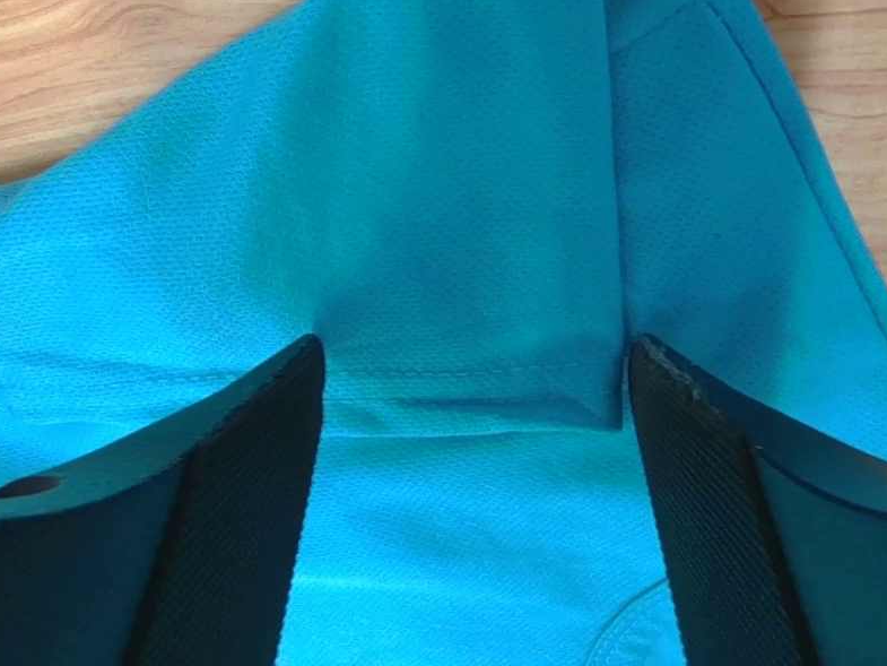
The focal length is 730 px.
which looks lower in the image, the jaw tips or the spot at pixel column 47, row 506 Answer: the spot at pixel column 47, row 506
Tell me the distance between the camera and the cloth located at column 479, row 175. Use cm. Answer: 13.6 centimeters
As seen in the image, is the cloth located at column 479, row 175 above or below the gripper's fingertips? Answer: above
